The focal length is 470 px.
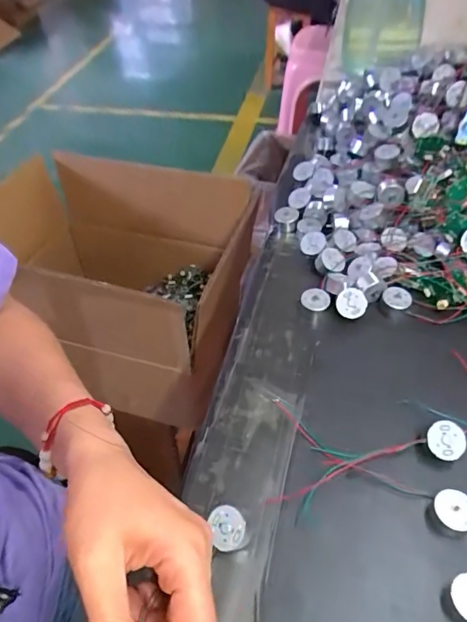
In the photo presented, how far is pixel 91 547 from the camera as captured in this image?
0.695ft

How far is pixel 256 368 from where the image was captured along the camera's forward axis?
0.36 meters

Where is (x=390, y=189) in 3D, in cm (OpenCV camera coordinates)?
(14.5, -11.2, 43.1)

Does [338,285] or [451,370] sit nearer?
[451,370]

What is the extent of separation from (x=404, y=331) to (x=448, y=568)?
0.17 metres

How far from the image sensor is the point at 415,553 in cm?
26.7

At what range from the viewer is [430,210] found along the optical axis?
0.41 meters

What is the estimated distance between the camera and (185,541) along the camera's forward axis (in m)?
0.21

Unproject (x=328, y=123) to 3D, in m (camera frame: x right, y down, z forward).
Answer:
(0.121, -0.240, 0.598)

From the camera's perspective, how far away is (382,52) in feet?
2.73

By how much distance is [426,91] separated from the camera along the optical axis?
476 millimetres

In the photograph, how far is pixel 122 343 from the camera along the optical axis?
63.0cm

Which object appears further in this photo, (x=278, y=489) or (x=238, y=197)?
(x=238, y=197)

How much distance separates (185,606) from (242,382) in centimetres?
17.0

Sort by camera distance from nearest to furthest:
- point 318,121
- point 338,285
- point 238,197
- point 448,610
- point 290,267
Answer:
point 448,610 → point 338,285 → point 290,267 → point 318,121 → point 238,197

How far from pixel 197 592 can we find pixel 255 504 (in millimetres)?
88

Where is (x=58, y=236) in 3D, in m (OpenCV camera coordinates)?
(-0.326, -0.138, 0.873)

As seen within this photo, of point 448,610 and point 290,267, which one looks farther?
point 290,267

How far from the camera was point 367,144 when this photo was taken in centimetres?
49.2

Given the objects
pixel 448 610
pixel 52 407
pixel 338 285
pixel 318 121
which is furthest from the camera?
pixel 318 121

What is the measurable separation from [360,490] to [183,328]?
32.3cm

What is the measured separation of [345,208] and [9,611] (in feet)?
1.42

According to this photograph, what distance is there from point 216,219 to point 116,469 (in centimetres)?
60.4
